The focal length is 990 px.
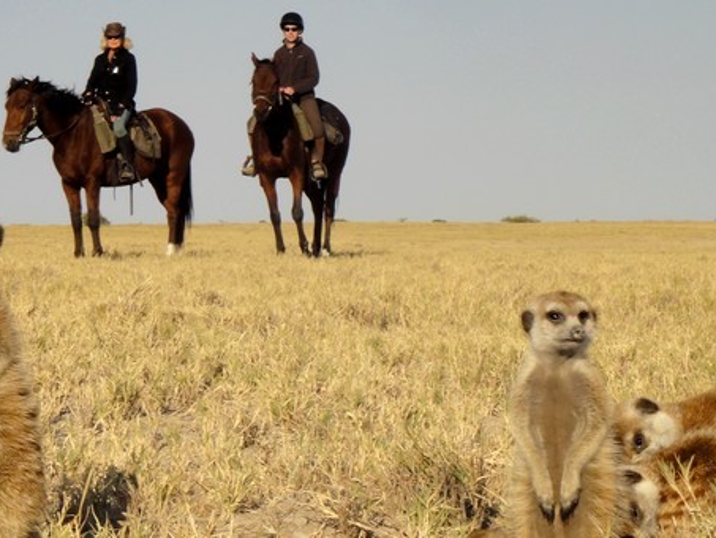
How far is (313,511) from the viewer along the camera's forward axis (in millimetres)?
4418

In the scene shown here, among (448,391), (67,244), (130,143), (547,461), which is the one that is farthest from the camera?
(67,244)

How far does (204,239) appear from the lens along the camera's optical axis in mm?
38808

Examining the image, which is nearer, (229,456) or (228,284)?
(229,456)

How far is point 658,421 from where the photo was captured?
444 cm

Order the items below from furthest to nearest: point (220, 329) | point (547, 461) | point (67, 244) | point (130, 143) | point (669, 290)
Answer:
point (67, 244) > point (130, 143) > point (669, 290) > point (220, 329) > point (547, 461)

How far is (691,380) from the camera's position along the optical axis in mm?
7113

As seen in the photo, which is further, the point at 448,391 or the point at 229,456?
the point at 448,391

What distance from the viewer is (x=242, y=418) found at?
5.85 m

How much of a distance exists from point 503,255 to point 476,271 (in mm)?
7656

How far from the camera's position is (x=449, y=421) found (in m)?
5.71

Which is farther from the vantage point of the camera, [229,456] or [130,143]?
[130,143]

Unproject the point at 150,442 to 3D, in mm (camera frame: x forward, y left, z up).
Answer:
(5361, 1130, -945)

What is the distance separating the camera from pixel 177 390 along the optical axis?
655cm

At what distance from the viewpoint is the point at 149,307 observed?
982cm

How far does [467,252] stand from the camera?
26.8 meters

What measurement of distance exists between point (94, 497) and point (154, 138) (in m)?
16.8

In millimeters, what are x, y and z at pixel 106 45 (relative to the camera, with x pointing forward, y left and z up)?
(19214, 4928, 4390)

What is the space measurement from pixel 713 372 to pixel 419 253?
1710 centimetres

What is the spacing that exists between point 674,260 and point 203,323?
1523 centimetres

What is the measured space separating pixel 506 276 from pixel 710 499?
11714 mm

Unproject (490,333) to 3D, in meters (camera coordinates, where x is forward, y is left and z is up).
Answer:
(9.35, -1.24, -0.60)

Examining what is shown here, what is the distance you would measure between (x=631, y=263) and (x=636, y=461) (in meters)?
16.2
